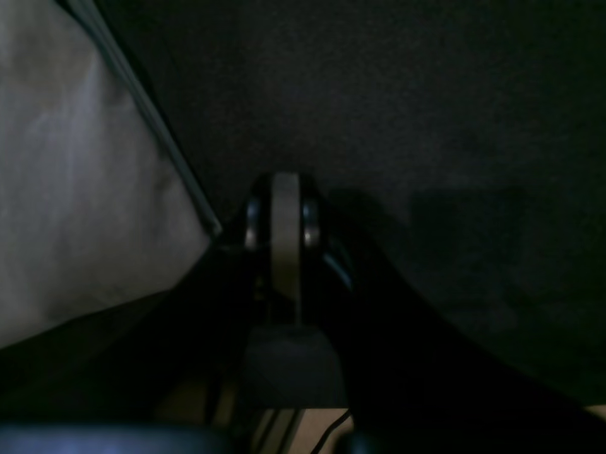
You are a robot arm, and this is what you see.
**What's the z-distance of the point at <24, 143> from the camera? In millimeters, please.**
Around 202 mm.

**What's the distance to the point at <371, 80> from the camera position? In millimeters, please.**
146 mm from the camera.

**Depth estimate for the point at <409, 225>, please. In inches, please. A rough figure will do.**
I'd say 6 in.

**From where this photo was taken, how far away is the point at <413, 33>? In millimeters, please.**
It's 137 mm away.

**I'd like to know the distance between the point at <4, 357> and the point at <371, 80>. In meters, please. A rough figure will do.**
Best guess: 0.38 m.

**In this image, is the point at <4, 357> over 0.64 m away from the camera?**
no

